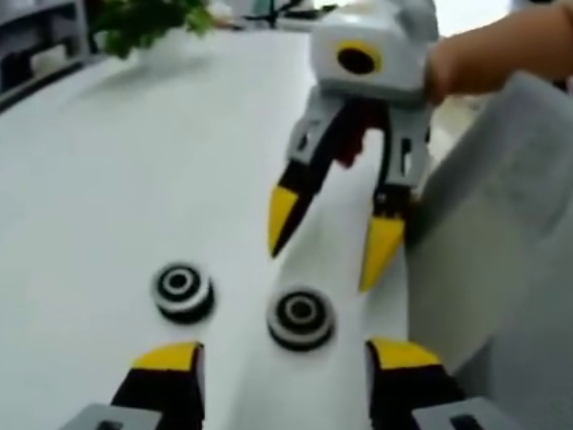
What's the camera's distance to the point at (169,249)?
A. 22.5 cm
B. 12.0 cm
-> A.
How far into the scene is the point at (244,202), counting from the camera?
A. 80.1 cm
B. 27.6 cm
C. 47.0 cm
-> B.
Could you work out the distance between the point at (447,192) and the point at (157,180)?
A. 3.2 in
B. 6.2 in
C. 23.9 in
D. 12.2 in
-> D.
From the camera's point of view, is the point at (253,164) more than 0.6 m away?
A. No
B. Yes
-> A.
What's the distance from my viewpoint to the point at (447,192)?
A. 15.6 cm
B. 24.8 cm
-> B.
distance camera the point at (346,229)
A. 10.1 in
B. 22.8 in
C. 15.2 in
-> A.
